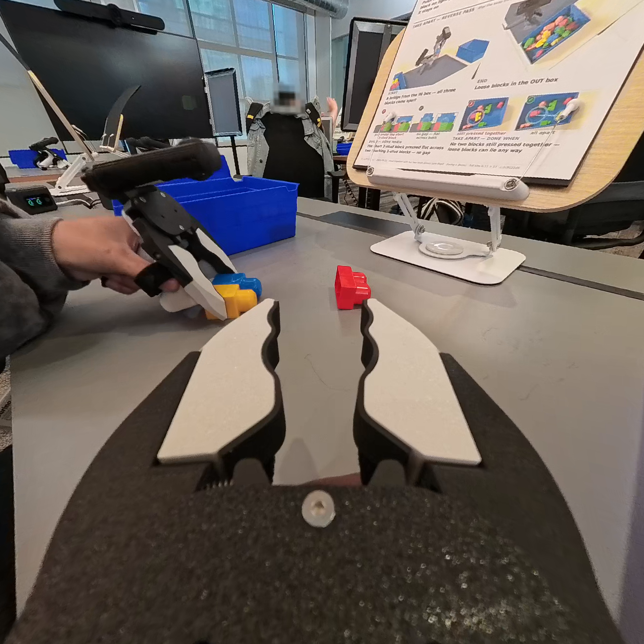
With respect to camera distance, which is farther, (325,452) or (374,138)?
(374,138)

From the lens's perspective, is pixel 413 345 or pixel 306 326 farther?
pixel 306 326

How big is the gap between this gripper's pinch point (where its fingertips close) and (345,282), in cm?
19.1

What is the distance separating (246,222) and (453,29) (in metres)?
0.396

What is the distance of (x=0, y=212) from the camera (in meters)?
0.255

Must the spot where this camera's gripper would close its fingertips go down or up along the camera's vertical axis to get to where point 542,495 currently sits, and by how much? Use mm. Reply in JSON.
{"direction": "down", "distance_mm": 45}

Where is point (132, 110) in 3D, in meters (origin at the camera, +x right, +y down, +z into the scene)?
(-2.128, -2.377, 3.036)

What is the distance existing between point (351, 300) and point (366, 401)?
0.259m

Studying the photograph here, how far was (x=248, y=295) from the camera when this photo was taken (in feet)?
1.055

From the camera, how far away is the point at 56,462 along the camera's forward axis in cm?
18.5

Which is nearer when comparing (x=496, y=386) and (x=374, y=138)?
(x=496, y=386)

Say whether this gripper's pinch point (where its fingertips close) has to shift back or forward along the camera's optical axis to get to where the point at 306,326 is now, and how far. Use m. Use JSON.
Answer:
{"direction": "forward", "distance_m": 0.168}

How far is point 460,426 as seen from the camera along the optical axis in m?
0.068

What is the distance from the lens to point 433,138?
363 millimetres

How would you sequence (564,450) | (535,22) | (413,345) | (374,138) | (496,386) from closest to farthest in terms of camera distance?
(413,345) < (564,450) < (496,386) < (535,22) < (374,138)

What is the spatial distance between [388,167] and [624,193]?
1.429 metres

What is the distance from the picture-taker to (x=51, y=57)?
2.497m

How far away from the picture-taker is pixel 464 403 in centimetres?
7.5

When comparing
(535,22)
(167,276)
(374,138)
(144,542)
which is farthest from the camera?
(374,138)

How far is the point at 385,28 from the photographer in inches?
36.19

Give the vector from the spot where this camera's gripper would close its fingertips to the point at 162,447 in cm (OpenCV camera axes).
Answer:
(-3.7, 3.9, -8.1)

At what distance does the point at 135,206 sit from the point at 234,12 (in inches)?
252.59

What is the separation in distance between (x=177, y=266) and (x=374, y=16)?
6.607 meters

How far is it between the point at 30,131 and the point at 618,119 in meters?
5.259

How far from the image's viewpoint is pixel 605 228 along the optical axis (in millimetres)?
1235

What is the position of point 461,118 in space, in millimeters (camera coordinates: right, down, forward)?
(177, -258, 343)

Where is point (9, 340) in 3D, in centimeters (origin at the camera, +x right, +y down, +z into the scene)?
(-30.3, 1.8, 26.2)
